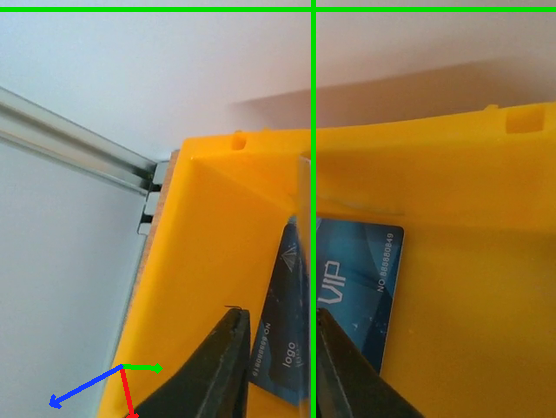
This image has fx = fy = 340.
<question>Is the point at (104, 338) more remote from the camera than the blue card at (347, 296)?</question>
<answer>yes</answer>
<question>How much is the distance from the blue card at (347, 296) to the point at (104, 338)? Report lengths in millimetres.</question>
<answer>about 259 mm</answer>
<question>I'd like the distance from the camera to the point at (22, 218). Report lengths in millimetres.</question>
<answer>about 263 mm</answer>
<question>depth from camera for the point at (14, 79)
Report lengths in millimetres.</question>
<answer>about 217 mm</answer>
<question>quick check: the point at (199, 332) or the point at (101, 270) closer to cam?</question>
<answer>the point at (199, 332)</answer>
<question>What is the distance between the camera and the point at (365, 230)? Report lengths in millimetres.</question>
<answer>about 165 mm</answer>
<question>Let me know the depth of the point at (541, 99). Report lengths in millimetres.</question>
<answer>about 140 mm</answer>
